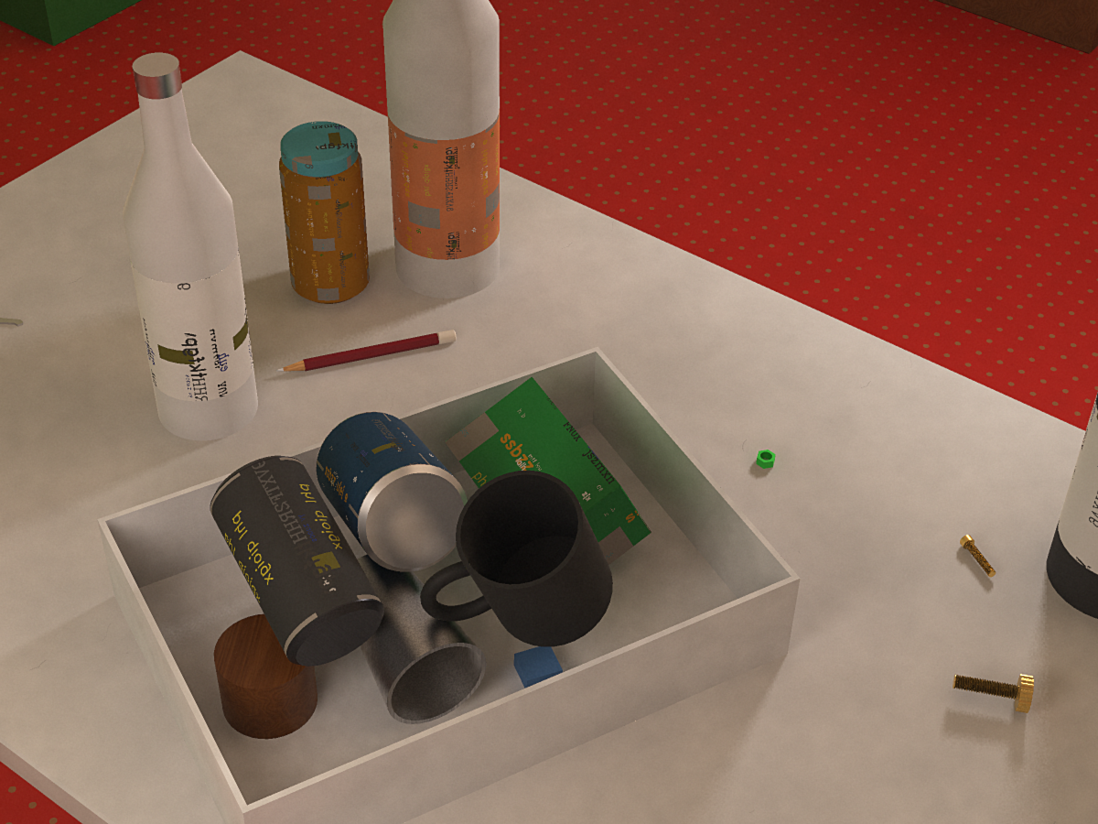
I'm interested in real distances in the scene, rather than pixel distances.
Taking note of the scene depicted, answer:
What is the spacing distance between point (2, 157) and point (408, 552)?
1821 mm

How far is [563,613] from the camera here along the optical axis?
1.070 m

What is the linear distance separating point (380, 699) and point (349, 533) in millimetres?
152

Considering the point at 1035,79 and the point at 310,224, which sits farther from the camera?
the point at 1035,79

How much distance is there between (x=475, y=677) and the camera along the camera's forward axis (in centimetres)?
111.9

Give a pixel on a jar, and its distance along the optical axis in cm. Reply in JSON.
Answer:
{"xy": [324, 211], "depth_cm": 136.8}

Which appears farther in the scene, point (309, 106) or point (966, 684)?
point (309, 106)

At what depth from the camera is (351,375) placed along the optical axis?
137.1 centimetres

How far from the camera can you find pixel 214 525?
1.197 m

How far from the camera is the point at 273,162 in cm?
158.7

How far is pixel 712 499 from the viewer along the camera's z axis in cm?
118.7

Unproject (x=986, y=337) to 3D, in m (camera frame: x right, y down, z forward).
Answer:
(0.607, -0.103, 2.418)

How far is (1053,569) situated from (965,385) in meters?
0.208

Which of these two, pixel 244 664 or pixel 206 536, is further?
pixel 206 536

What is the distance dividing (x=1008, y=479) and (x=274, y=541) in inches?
22.07

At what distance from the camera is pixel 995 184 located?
2.693 m

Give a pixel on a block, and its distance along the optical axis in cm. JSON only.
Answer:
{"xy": [536, 665], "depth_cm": 113.9}

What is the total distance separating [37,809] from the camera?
1.818 meters

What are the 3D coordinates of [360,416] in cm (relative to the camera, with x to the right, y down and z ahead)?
(-12.8, 0.3, 118.3)
